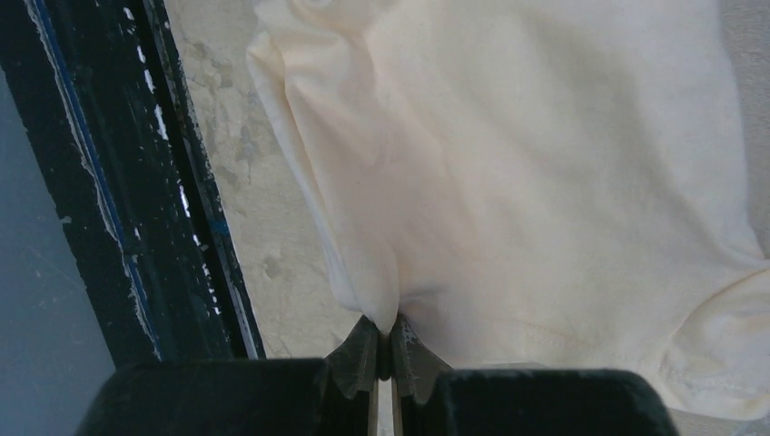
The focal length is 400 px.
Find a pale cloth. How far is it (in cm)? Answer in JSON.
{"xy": [508, 133], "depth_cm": 15.9}
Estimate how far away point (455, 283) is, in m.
0.183
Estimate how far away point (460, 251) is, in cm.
18.0
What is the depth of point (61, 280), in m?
0.283
